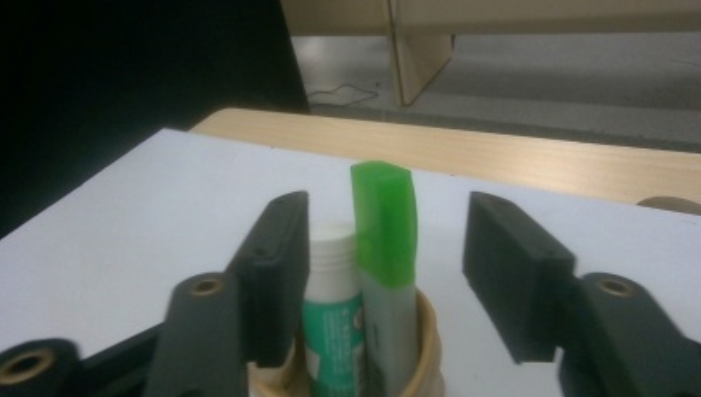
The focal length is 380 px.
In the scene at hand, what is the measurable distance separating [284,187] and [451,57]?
80.32 inches

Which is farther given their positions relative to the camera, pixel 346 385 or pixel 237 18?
pixel 237 18

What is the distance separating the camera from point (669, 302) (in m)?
0.197

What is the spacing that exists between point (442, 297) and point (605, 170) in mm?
193

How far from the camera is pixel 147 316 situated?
0.864ft

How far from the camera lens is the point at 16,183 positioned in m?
0.790

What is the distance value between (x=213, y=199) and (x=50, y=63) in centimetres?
74.8

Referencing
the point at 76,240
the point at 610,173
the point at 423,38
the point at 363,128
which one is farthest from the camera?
the point at 423,38

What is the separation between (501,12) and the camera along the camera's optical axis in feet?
4.367

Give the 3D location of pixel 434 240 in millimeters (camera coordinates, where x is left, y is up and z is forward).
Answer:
(-59, -30, 263)

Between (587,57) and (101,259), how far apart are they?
2207mm

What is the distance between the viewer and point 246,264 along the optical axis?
0.070 metres

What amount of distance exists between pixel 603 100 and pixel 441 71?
0.791m

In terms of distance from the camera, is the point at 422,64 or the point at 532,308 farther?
the point at 422,64

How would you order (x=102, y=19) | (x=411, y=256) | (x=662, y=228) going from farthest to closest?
1. (x=102, y=19)
2. (x=662, y=228)
3. (x=411, y=256)

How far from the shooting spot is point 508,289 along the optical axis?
77mm

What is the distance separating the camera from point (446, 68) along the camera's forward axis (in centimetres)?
204.2

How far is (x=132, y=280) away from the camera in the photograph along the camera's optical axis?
294mm

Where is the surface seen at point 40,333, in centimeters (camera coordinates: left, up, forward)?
(22.3, -9.8, 27.2)

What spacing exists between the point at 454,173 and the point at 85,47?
0.930 m

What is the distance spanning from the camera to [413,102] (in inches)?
71.93

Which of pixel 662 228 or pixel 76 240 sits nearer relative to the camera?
pixel 662 228

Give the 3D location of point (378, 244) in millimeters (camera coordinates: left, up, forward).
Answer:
(-10, -16, 128)
